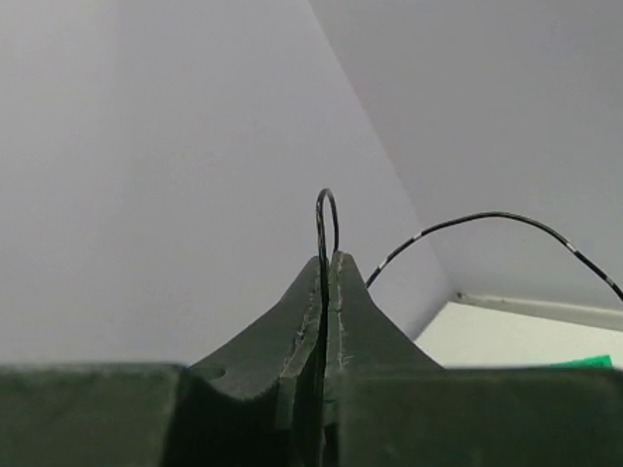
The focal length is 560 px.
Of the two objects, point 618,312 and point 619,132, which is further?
point 618,312

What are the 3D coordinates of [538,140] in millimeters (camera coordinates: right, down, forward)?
(320, -131, 753)

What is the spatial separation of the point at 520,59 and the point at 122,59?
1.712 feet

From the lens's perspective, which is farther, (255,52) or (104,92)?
(255,52)

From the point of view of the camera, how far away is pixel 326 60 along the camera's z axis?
91.9 centimetres

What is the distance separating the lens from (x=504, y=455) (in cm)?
3.1

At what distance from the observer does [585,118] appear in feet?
2.23

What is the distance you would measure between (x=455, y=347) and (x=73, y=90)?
72.9 cm

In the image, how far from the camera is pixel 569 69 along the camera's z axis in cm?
65.2

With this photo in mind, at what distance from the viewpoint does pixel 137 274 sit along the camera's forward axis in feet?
2.52

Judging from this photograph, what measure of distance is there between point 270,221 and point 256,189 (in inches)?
2.22

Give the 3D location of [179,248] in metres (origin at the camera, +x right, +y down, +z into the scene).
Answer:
(-0.185, 0.020, 0.799)

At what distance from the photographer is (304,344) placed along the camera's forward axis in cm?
9.0

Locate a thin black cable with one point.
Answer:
(518,218)

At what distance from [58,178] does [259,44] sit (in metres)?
0.35

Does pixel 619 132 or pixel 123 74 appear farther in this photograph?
pixel 123 74

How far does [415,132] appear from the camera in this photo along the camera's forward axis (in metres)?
0.92

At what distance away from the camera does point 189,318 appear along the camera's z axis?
0.82 metres
